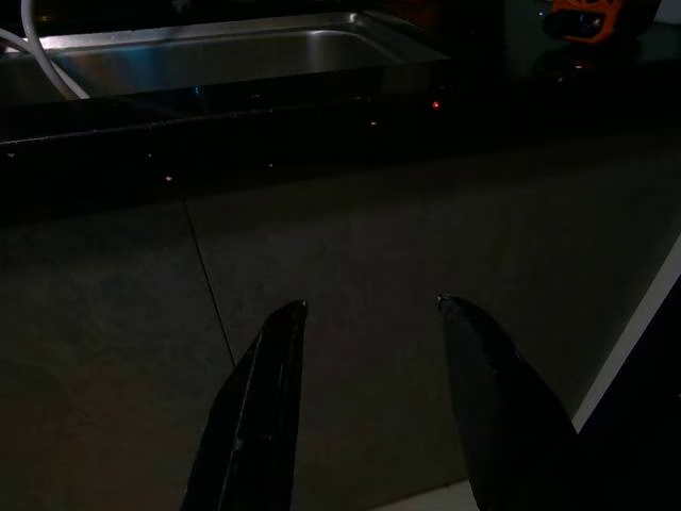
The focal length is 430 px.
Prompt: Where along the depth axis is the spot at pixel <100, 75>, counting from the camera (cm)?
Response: The z-distance from the camera to the spot at pixel <100, 75> is 62.2 cm.

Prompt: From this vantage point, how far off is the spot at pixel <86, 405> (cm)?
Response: The depth of the spot at pixel <86, 405> is 42.9 cm.

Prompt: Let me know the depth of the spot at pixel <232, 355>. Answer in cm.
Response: The z-distance from the camera to the spot at pixel <232, 355> is 44.0 cm.

